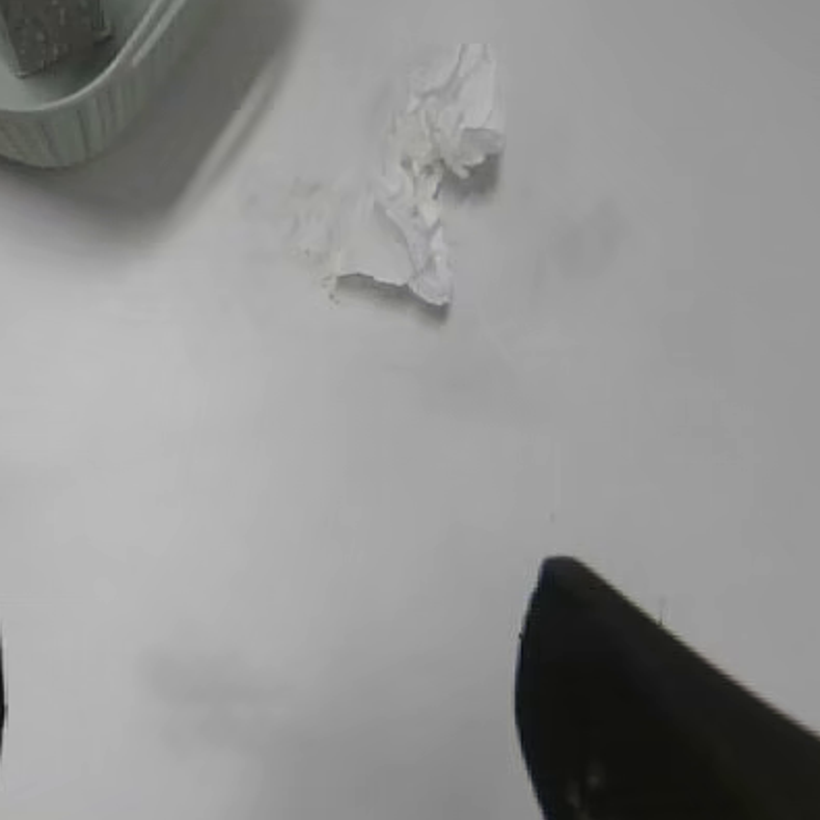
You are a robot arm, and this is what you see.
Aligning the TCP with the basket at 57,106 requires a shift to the left.
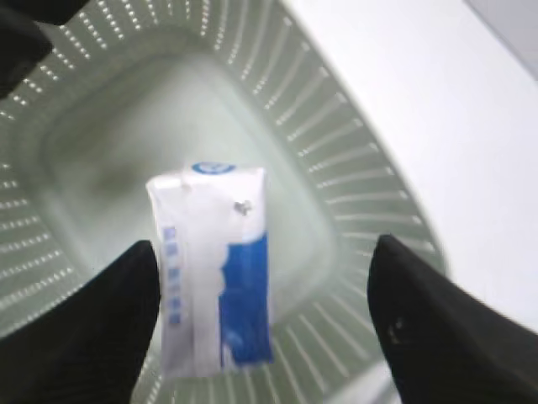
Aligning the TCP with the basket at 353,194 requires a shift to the right.
